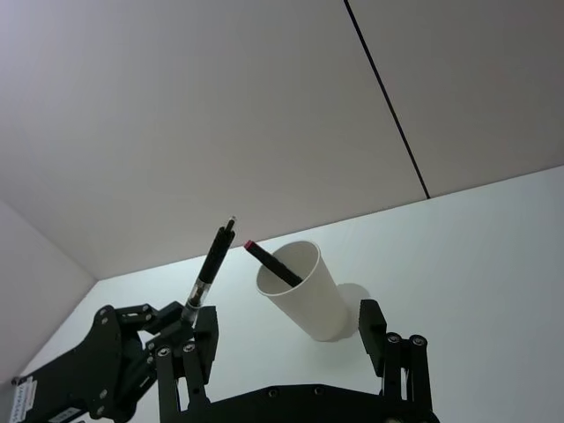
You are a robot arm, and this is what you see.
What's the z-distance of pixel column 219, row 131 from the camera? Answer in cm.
about 57.6 cm

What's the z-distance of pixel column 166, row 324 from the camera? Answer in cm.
about 27.1 cm

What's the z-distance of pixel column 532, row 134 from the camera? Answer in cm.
about 44.3 cm

